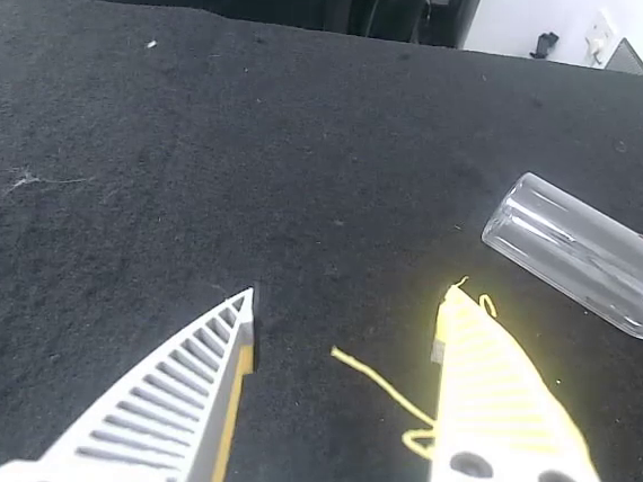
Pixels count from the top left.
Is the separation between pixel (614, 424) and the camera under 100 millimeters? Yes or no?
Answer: no
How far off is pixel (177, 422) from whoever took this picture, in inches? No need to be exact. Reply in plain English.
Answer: The camera sees pixel (177, 422) at a depth of 3 inches.
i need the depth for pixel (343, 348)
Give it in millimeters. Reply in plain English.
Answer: Looking through the camera, pixel (343, 348) is about 225 millimeters away.
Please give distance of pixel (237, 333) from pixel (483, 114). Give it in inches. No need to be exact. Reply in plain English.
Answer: Pixel (237, 333) and pixel (483, 114) sit about 12 inches from each other.
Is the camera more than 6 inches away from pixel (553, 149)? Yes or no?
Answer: yes
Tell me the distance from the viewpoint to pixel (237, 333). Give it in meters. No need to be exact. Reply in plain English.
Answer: Pixel (237, 333) lies at roughly 0.11 meters from the camera.
